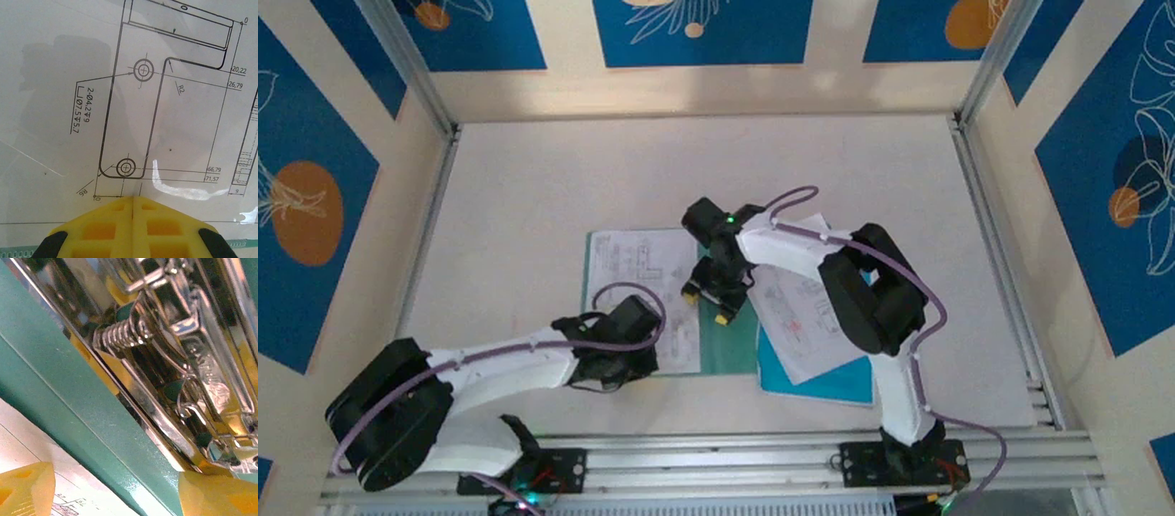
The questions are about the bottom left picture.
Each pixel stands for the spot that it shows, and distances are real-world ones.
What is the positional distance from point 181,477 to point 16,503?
57mm

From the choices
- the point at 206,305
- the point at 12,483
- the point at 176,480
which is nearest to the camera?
the point at 206,305

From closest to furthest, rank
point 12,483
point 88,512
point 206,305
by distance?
point 206,305 → point 12,483 → point 88,512

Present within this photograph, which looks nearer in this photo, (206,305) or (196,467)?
(206,305)

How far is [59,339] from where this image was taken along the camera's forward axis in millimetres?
63

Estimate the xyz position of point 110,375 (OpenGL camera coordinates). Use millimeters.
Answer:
(-5, 3, -67)

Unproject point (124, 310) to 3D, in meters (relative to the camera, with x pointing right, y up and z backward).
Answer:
(-0.001, 0.017, -0.054)

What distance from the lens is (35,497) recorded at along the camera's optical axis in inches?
2.84

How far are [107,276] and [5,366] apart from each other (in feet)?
0.140

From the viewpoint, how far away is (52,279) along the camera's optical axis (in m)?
0.052

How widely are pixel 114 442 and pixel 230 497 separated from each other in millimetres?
39

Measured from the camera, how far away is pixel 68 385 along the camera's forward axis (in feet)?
0.238

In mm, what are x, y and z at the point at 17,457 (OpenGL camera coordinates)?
(-49, -30, -104)

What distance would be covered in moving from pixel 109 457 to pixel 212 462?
0.036 m

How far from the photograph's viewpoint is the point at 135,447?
0.282ft

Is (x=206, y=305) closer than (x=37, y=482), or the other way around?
(x=206, y=305)

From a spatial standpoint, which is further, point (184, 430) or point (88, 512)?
point (88, 512)

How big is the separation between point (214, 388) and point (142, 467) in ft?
0.150

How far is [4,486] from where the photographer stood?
0.227 feet

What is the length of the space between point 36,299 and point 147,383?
3.5 centimetres

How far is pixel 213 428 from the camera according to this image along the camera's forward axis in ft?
0.238

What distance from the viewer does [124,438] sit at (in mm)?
84

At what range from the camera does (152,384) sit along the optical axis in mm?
66
